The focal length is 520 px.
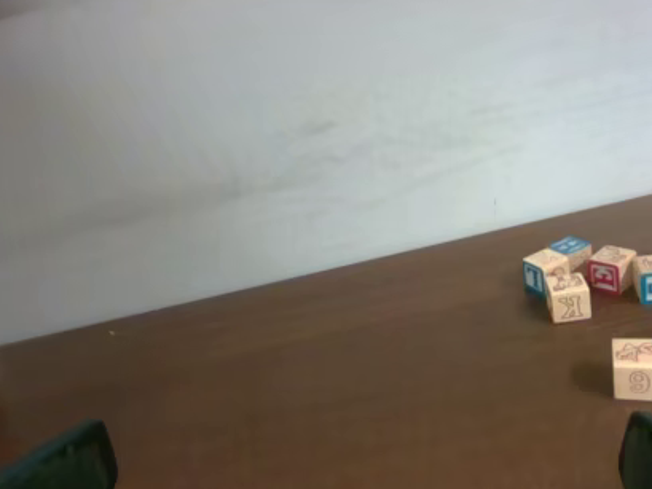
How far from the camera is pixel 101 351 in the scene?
613 mm

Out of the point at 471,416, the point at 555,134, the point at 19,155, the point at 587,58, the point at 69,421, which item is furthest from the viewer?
the point at 19,155

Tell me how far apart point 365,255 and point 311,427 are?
0.307 m

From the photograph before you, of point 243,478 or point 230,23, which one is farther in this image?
point 230,23

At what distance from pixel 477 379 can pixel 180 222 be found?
16.64 inches

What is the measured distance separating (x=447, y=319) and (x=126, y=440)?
0.968 ft

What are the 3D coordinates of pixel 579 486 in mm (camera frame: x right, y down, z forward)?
(143, 137, 274)

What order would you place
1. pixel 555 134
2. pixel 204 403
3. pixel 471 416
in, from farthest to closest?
pixel 555 134 → pixel 204 403 → pixel 471 416

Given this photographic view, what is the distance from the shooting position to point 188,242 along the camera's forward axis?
0.668m

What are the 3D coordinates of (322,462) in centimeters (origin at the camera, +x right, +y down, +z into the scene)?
(-0.2, 15.0, 35.2)

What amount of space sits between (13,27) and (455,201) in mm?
523

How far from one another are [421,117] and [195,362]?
0.361 metres

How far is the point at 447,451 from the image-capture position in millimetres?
327

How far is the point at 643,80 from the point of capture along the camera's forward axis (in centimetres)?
55.2

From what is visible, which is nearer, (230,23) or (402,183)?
(230,23)

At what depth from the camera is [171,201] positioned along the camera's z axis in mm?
648

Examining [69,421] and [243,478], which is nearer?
[243,478]

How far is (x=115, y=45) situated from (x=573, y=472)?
1.932ft

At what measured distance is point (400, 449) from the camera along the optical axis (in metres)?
0.341

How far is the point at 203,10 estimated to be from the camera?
1.847ft

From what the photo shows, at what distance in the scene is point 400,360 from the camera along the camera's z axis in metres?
0.432

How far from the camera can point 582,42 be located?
1.776 ft

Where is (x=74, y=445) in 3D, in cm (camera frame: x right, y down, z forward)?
(-4.0, 3.2, 8.4)
